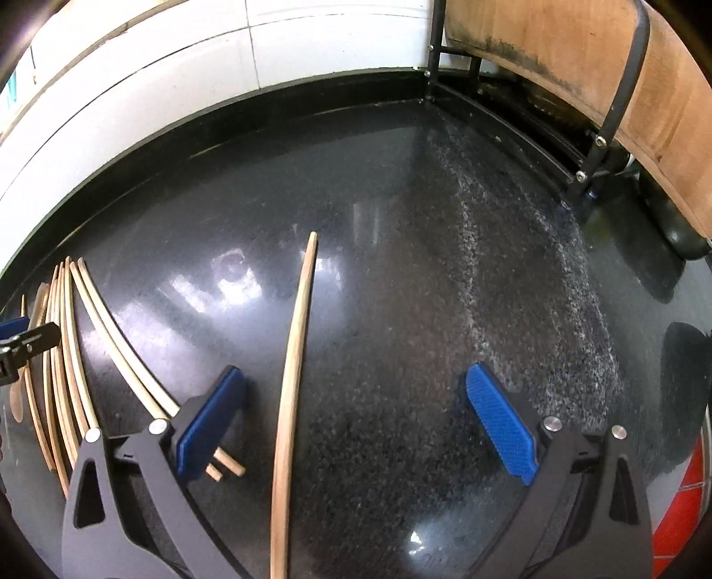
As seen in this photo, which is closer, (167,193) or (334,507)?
(334,507)

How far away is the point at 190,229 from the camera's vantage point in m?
0.163

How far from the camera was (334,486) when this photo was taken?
0.304 feet

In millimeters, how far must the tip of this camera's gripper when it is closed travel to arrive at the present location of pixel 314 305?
38

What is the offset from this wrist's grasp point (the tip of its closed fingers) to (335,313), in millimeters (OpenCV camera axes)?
(-12, -26, 3)

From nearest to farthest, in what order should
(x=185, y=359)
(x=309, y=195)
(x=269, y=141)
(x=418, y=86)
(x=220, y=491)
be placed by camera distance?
(x=220, y=491)
(x=185, y=359)
(x=309, y=195)
(x=269, y=141)
(x=418, y=86)

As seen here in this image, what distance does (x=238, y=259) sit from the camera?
0.489 ft

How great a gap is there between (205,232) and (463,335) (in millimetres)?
171

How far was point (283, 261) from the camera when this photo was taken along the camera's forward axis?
0.148 m

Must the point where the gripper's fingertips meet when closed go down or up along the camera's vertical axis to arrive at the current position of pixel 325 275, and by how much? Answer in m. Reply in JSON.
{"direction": "up", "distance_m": 0.045}

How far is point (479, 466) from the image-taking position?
0.312 feet

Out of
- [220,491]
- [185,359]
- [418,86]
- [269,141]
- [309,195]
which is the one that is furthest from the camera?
[418,86]

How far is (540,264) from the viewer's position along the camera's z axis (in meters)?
0.149

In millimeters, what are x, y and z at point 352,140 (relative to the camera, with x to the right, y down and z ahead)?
(-5, -133, 214)

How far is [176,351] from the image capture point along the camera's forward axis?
12.0 cm

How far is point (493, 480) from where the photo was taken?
9.1cm

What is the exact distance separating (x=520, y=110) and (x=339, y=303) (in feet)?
1.029

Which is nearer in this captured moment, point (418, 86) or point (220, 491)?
point (220, 491)

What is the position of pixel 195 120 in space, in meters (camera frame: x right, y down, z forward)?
(-0.156, -0.164, 0.187)

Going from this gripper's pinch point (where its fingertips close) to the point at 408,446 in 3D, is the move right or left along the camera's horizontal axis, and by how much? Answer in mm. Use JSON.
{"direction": "right", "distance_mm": 20}

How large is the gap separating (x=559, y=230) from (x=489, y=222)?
68mm

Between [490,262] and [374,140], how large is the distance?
0.148 metres

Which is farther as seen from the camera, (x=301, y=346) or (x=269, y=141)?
(x=269, y=141)

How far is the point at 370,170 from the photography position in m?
0.190

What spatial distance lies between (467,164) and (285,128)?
0.582ft

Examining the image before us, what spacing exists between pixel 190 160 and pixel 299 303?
21.0 centimetres

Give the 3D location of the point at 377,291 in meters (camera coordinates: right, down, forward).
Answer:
(0.010, 0.000, 0.139)
